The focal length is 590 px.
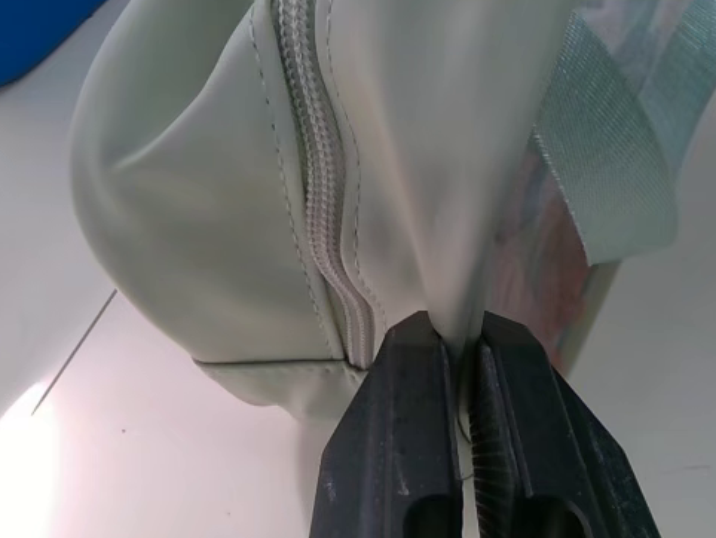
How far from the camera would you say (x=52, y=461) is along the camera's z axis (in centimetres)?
23.2

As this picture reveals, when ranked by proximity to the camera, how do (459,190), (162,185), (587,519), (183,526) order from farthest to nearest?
(183,526)
(162,185)
(459,190)
(587,519)

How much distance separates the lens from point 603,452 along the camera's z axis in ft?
0.212

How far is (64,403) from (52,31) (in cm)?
22.6

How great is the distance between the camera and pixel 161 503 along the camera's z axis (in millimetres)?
214

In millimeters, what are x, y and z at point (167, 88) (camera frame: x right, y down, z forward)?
(-33, -32, 106)

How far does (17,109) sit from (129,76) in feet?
0.928

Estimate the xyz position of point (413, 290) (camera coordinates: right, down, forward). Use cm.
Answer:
(1.0, 0.4, 10.1)

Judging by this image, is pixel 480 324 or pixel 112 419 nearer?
pixel 480 324

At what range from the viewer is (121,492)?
21.9cm

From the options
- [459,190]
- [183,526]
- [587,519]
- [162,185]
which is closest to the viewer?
[587,519]

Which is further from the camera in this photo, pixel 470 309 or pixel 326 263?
pixel 326 263

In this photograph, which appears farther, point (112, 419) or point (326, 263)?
point (112, 419)

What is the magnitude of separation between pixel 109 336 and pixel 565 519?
23.3 centimetres

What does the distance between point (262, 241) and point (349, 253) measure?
18mm

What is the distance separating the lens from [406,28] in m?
0.084

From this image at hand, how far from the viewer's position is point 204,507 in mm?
210

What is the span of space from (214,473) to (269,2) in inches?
6.77

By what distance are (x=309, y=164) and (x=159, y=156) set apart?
26 millimetres

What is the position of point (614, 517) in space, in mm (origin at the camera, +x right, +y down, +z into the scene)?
(27, 26, 58)

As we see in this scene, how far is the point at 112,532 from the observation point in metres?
0.213

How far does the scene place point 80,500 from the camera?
22.2cm

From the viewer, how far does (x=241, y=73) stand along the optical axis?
0.315 feet
